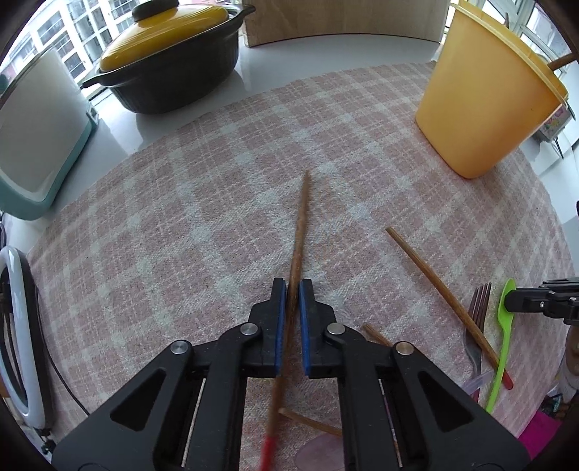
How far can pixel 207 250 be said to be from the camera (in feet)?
0.438

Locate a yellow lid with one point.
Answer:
[169, 35]

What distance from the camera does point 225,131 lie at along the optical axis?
16.9 cm

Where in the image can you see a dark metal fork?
[478, 312]

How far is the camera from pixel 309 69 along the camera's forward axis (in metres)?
0.211

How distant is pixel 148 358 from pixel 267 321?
0.099 meters

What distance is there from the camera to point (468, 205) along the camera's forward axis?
15.0cm

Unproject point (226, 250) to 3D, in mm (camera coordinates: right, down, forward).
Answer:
(-40, 13, 134)

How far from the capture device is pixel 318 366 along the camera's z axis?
6.4cm

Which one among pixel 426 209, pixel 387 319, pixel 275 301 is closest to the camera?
pixel 275 301

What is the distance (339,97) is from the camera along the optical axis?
0.617 ft

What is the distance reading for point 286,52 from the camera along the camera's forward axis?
230 mm

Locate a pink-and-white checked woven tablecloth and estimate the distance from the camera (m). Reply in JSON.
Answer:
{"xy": [203, 203], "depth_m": 0.145}

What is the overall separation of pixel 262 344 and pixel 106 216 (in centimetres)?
16.7

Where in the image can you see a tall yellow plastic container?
(481, 105)

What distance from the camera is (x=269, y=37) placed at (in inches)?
9.24

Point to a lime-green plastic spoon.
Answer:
(504, 341)

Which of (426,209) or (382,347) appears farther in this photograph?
(426,209)

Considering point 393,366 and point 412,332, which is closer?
point 393,366

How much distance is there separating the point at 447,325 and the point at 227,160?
0.202 meters

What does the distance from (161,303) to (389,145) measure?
210mm

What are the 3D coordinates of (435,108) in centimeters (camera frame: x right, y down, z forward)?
(12.8, -10.6, 14.5)
